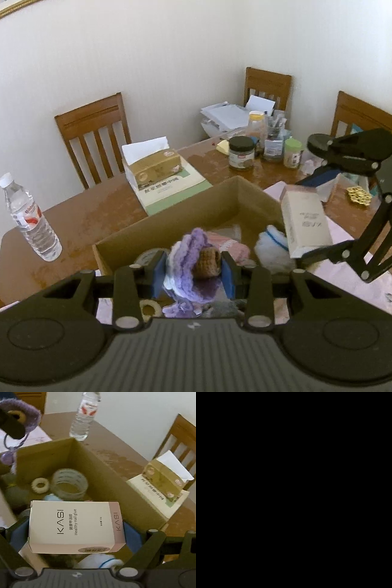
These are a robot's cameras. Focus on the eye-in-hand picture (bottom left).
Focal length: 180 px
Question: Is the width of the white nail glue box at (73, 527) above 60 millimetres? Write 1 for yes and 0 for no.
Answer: 0

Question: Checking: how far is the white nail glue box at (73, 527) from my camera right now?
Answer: 121 millimetres

